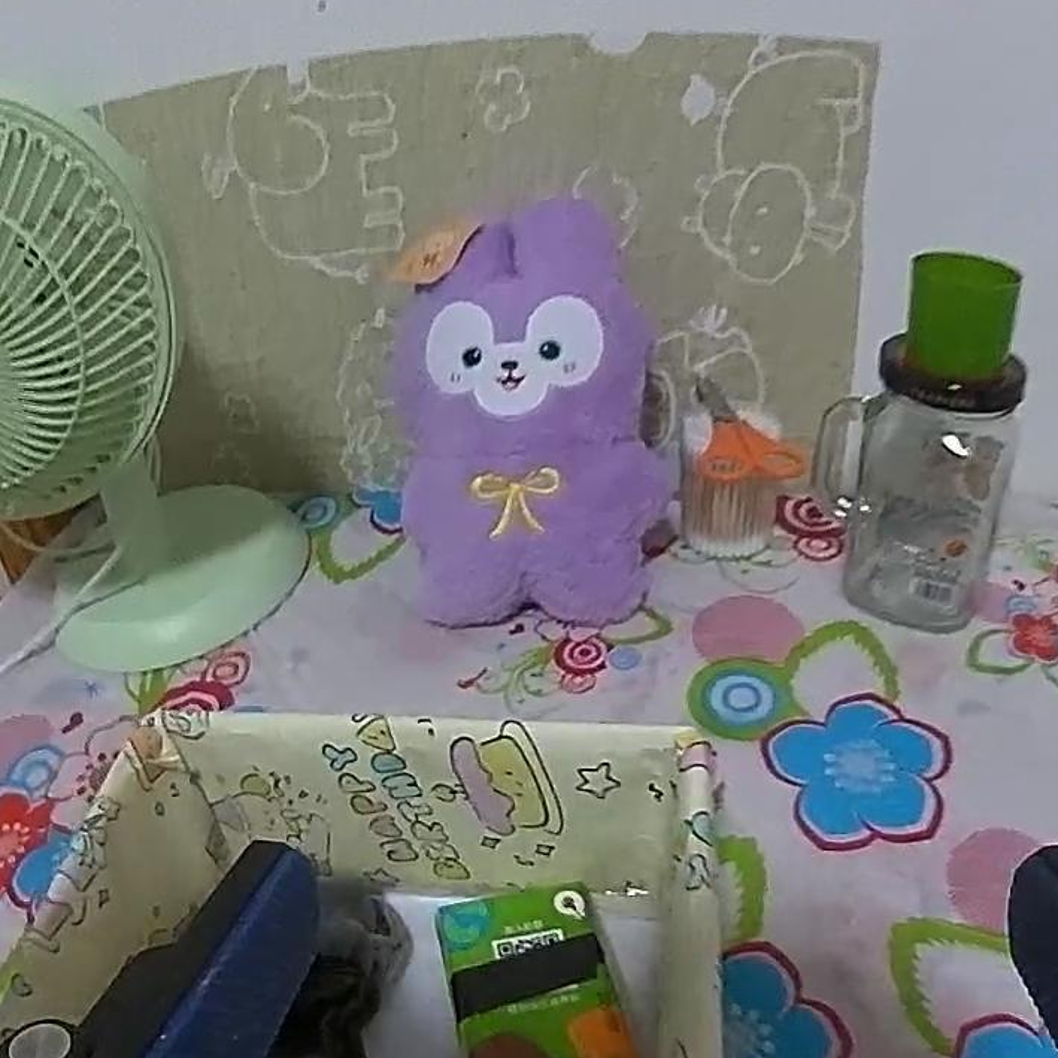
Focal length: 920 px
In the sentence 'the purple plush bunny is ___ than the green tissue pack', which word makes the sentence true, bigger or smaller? Bigger.
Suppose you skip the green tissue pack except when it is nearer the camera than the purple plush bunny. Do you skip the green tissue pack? No.
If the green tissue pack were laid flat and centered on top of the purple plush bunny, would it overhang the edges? No.
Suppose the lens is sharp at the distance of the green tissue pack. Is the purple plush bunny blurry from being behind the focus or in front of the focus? Behind the focus.
